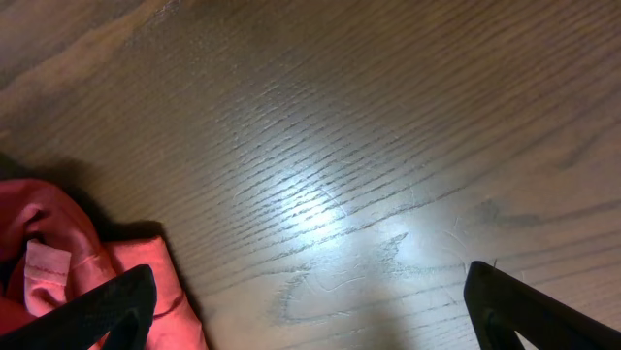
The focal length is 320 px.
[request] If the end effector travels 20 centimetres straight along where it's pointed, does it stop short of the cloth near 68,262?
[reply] no
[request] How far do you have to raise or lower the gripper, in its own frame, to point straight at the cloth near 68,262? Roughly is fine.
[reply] It's 6 centimetres down in the gripper's frame.
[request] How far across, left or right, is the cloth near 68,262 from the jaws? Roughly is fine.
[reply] From here, 15 centimetres left.
